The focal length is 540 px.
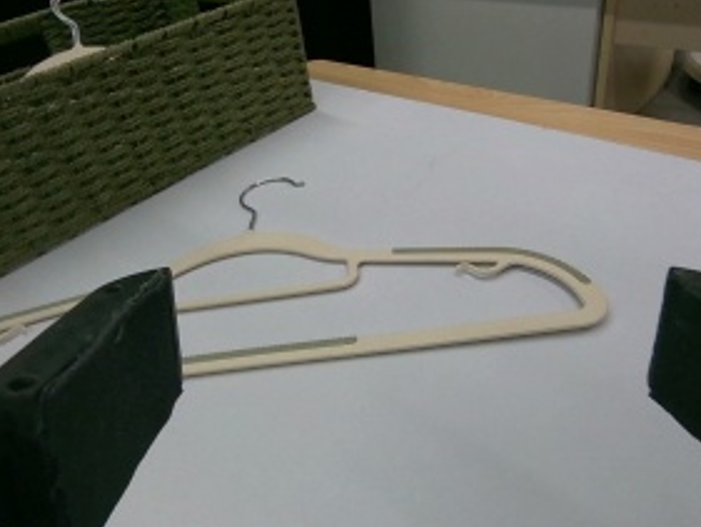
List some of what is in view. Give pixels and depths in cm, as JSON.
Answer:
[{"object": "basket", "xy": [88, 118], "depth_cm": 40.7}]

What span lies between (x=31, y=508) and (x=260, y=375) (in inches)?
8.96

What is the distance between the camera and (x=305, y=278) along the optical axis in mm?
347

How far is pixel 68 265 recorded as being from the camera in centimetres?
40.3

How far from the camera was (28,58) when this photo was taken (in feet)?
1.971

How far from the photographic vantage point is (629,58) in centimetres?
147.8

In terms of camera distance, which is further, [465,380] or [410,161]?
[410,161]

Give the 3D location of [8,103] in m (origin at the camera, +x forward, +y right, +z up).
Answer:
(0.368, -0.230, 0.108)

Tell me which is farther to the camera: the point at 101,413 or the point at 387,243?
the point at 387,243

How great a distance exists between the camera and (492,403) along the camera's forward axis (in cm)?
25.3

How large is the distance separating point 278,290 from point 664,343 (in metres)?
0.267

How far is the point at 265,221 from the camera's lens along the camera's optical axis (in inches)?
16.03

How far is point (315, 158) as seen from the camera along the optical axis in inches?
18.65

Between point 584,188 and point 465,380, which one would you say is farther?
point 584,188

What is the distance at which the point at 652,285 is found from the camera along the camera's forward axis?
0.294 metres

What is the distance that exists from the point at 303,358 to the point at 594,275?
172 mm

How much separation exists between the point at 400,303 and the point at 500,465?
0.370 ft

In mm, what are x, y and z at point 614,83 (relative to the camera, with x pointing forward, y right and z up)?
(1457, 727, 494)
